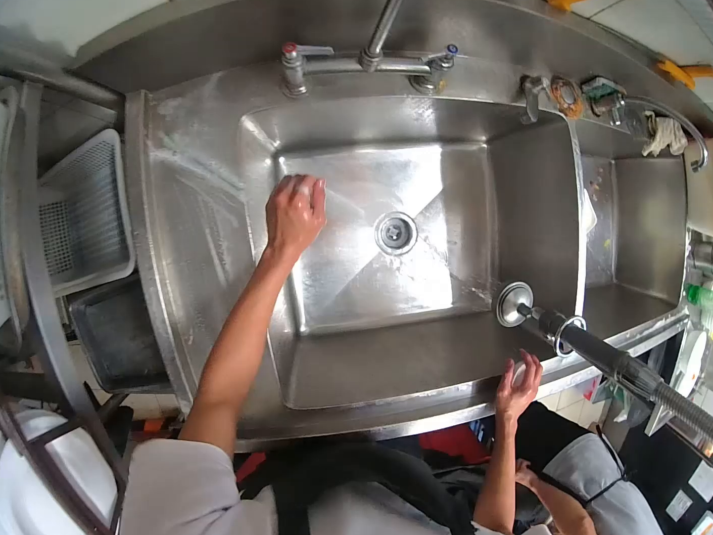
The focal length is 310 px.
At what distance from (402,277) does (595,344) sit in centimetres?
65.2

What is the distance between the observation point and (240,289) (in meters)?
0.47

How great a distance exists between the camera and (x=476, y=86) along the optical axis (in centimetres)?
44.0

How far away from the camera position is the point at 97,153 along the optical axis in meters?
0.47

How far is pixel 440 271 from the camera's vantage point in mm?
872

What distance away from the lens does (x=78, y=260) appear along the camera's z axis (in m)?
0.55

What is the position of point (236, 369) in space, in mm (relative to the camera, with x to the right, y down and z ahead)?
(-150, 126, 351)

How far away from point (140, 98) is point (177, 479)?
53.2 centimetres

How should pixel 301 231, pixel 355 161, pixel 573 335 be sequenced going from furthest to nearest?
pixel 355 161, pixel 301 231, pixel 573 335

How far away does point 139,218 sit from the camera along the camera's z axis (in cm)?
39.6

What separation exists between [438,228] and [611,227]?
0.80 meters

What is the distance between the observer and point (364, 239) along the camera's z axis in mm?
856

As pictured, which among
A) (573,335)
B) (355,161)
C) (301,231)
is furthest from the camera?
(355,161)

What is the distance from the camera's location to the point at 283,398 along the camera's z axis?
0.51m

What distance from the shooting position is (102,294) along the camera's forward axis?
601mm

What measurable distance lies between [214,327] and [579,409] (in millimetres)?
2454

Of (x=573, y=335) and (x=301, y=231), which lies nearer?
(x=573, y=335)

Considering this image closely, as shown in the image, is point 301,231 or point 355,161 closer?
point 301,231

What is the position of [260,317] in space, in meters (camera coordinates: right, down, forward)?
(-0.129, 0.066, 0.401)

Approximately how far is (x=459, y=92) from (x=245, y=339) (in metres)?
0.51

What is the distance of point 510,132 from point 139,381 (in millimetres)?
1254

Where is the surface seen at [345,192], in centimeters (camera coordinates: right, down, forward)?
(-2.9, -20.4, 82.8)
